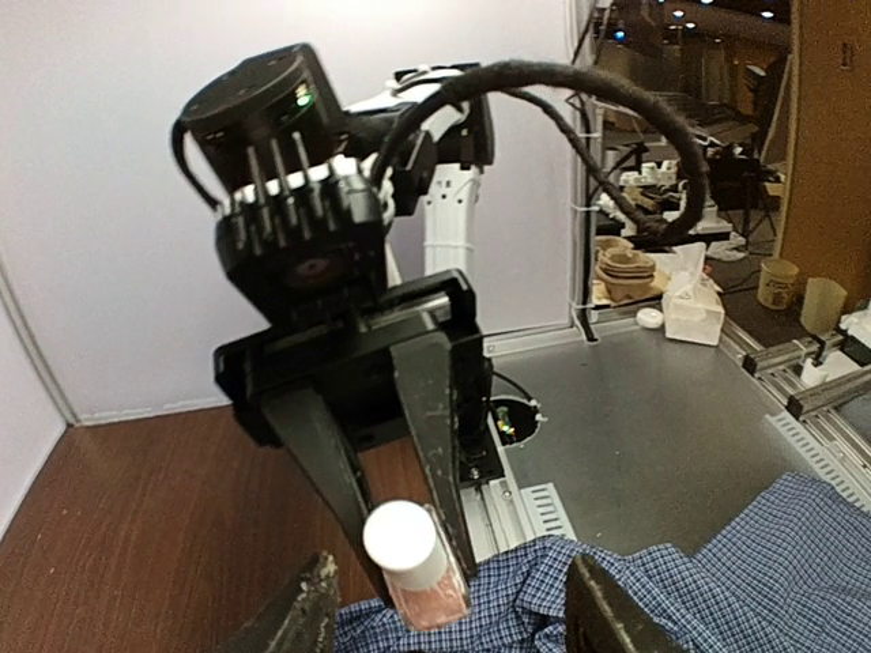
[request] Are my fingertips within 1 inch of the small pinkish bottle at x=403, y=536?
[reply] yes
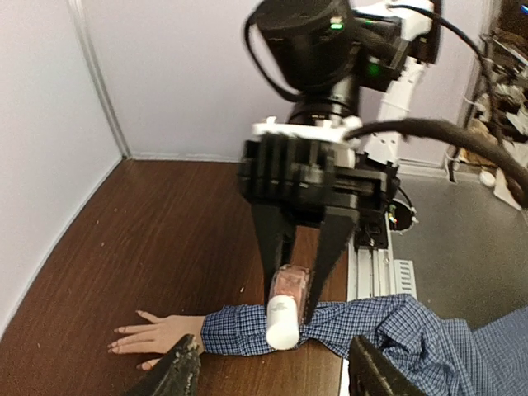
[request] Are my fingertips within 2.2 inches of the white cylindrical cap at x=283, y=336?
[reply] yes
